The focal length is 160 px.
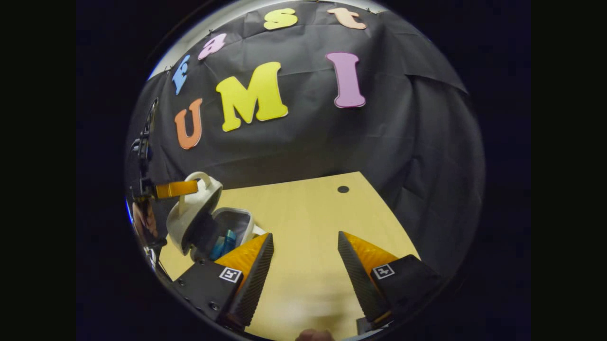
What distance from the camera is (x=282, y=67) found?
56.1 cm

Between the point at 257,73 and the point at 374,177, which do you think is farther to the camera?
the point at 374,177

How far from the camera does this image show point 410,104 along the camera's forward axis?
0.64 meters

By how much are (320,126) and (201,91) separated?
72.7cm

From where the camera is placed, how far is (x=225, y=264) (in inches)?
3.47

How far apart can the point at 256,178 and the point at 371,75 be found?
931 millimetres

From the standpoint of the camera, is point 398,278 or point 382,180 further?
point 382,180

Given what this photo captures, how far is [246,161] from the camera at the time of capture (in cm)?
80.8

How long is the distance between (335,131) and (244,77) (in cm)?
58.5

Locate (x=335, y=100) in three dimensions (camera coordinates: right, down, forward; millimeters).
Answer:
(171, -471, 651)

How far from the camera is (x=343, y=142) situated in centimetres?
76.6

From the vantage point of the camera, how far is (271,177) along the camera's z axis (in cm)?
86.3

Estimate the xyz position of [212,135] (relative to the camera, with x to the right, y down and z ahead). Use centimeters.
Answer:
(-47.7, -30.9, 71.5)

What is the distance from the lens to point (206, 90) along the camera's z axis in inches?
23.32

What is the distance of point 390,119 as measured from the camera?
69.4 centimetres

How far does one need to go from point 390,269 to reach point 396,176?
998 millimetres

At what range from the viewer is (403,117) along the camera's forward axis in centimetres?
67.9

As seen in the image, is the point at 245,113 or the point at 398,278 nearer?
the point at 398,278

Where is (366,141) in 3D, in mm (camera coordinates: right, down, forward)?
(358, -267, 765)

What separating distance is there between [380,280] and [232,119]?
86.7 cm

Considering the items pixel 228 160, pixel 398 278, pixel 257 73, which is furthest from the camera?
pixel 228 160

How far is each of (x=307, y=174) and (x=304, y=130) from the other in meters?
0.27

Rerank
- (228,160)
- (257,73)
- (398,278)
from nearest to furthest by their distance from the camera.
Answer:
(398,278) < (257,73) < (228,160)
